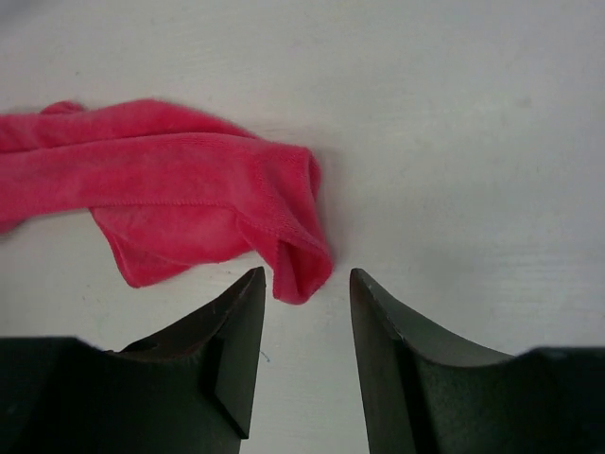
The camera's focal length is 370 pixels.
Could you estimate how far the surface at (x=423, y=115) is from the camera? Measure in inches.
8.8
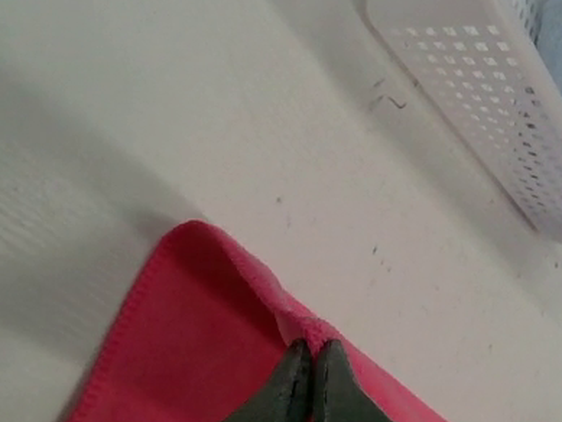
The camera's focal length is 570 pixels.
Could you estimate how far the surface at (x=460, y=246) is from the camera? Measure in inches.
15.3
